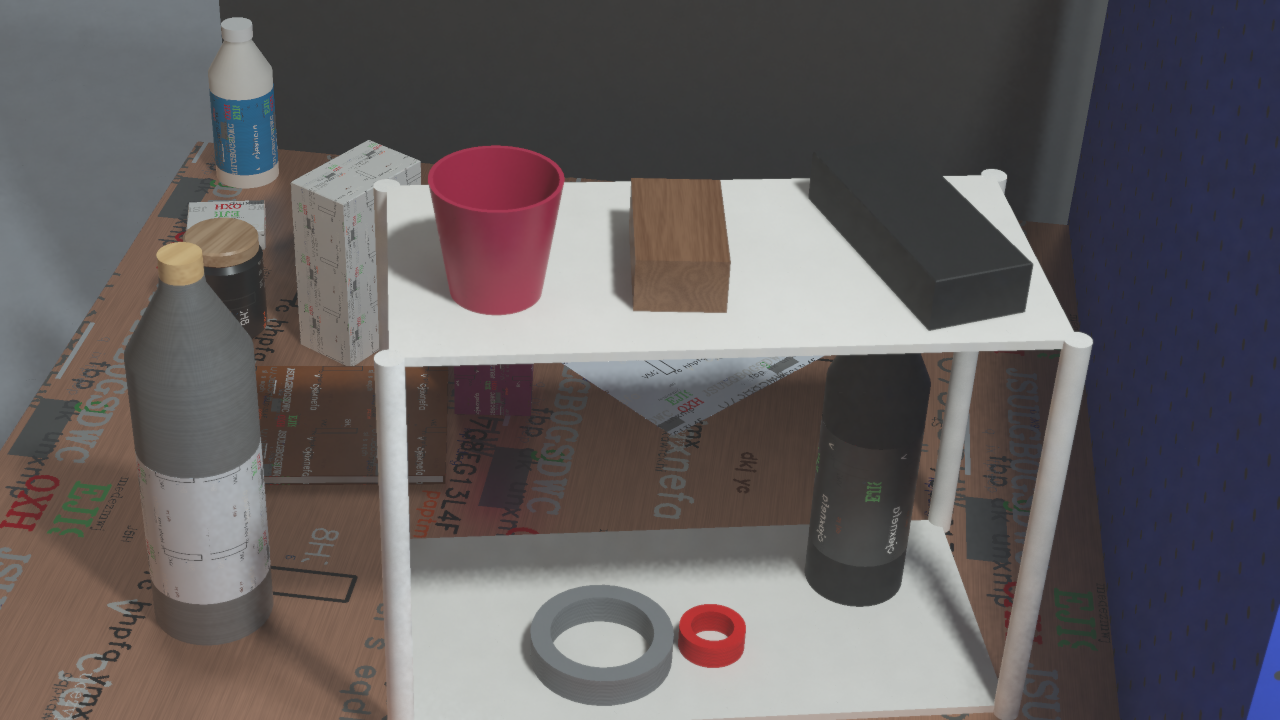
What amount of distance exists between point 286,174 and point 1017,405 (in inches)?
30.91

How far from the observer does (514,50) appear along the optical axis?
219.6 cm

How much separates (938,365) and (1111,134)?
10.15 inches

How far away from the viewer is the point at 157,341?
4.521 feet

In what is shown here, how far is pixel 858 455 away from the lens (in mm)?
1487

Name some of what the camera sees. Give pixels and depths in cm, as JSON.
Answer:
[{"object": "block", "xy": [678, 246], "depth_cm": 130.4}, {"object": "bottle", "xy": [866, 476], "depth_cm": 149.5}]

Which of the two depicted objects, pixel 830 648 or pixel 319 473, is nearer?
pixel 830 648

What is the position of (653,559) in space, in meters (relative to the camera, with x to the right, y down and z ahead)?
(0.011, 0.156, 1.602)

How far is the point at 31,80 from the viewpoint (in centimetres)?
399.4

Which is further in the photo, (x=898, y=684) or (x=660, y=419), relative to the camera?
(x=660, y=419)

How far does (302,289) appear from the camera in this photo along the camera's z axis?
5.910ft

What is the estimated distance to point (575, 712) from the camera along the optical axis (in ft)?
4.785

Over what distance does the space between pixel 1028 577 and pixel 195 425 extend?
57.9 cm

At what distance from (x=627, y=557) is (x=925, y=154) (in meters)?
0.778

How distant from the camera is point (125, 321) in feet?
6.097

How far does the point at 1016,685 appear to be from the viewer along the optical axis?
4.790 ft

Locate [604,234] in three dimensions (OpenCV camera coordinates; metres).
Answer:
(-0.024, -0.085, 1.388)

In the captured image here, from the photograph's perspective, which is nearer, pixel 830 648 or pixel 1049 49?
pixel 830 648
